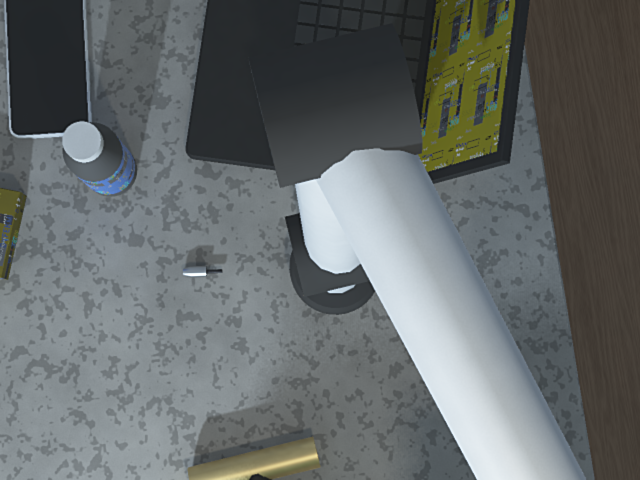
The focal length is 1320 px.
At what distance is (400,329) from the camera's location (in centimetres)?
60.8

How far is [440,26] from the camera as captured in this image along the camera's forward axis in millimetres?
1147

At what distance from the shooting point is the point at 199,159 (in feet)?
3.824

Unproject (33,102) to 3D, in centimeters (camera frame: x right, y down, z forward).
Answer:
(-25.3, -12.2, 117.0)

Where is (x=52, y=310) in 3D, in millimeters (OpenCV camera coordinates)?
(-234, 62, 1157)

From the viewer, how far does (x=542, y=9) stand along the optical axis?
77.61 inches

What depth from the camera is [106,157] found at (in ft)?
3.460

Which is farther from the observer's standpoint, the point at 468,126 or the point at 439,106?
the point at 439,106

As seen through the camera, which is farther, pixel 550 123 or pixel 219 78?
pixel 550 123

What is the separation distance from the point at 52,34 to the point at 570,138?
984 mm

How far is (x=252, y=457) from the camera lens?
1.120 metres

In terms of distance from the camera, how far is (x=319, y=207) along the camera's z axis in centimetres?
71.7

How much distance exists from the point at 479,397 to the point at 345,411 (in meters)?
0.554

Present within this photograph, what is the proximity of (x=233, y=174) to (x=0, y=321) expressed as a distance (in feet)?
0.790

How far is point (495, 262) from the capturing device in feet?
3.810

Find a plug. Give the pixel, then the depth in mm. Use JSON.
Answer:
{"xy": [199, 271], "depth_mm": 1151}

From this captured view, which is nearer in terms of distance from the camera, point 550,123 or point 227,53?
point 227,53

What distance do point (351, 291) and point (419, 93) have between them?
0.617ft
